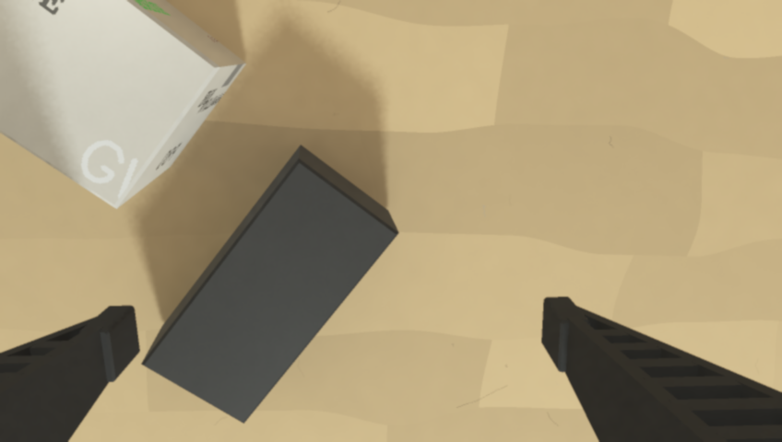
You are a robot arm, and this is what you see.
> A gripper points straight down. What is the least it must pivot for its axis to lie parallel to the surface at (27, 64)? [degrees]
90°
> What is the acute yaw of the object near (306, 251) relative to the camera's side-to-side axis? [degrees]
51°
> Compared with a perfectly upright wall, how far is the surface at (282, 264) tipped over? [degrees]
90°
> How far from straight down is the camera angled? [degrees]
17°
